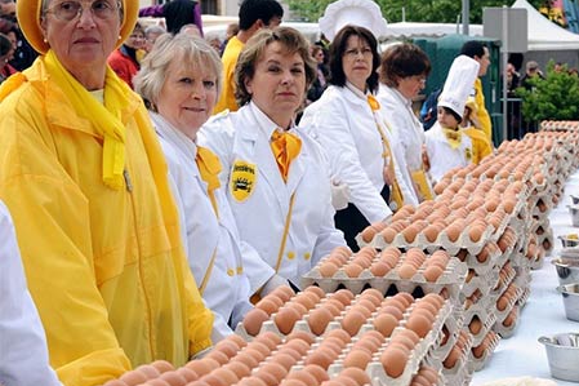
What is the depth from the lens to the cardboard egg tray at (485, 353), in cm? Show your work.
Opposite edges: (472, 365), (500, 337)
Real span across the line of sight ≈ 12.7 cm
Span in the image = √((500 − 472)² + (365 − 337)²) = 40 px
Focal length ≈ 1180 px
Depth = focal length × real span ÷ span in the image = 1180 × 12.7 ÷ 40 = 374.6 cm
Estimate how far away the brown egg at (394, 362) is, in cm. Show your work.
Opposite edges: (394, 347), (394, 378)
Real span across the line of sight ≈ 5.8 cm
Span in the image = 378 − 347 = 31 px
Depth = focal length × real span ÷ span in the image = 1180 × 5.8 ÷ 31 = 220.8 cm
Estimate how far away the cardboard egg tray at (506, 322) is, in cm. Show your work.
Opposite edges: (496, 332), (520, 311)
Real span across the line of sight ≈ 11.7 cm
Span in the image = √((520 − 496)² + (332 − 311)²) = 32 px
Depth = focal length × real span ÷ span in the image = 1180 × 11.7 ÷ 32 = 431.4 cm
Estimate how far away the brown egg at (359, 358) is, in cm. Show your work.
Opposite edges: (344, 359), (371, 359)
Real span across the line of sight ≈ 5.0 cm
Span in the image = 371 − 344 = 27 px
Depth = focal length × real span ÷ span in the image = 1180 × 5.0 ÷ 27 = 218.5 cm
